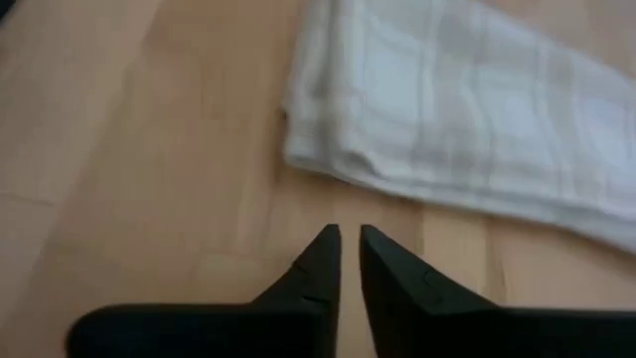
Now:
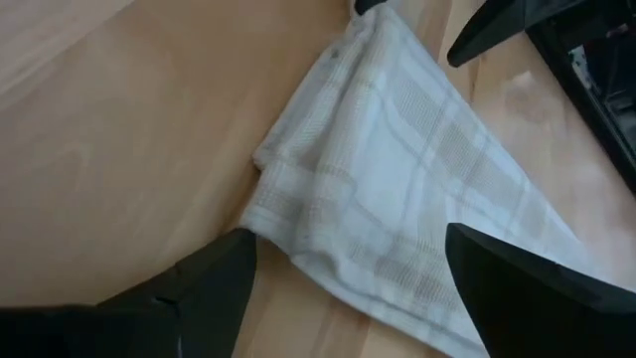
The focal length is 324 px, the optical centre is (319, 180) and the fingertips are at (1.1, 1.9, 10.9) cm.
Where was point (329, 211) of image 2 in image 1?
[346, 120]
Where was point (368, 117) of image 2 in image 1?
[356, 39]
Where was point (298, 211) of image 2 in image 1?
[324, 129]
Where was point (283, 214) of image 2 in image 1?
[313, 135]
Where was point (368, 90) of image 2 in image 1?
[349, 18]
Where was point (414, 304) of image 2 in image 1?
[455, 178]
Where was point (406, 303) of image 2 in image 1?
[447, 179]
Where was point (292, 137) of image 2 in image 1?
[302, 78]
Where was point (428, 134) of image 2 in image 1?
[423, 34]
